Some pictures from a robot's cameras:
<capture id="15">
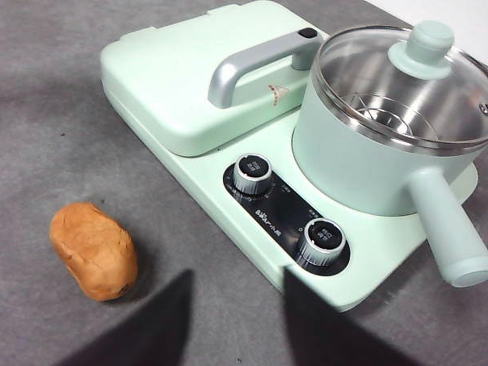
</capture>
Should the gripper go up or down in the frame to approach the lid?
up
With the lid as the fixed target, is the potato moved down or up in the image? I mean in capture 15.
up
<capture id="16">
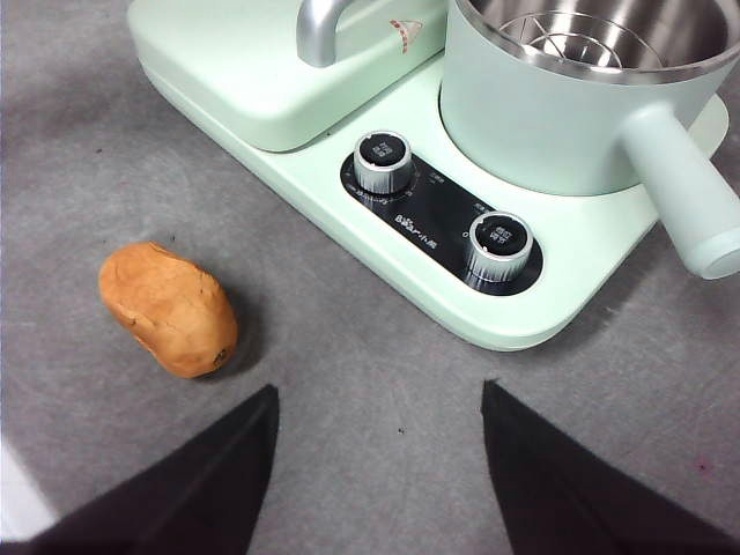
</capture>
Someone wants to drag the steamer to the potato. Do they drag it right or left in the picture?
left
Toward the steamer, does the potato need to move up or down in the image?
up
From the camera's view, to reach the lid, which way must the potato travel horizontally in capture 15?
right
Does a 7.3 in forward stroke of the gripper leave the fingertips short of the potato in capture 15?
no
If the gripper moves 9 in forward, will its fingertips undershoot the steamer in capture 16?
no
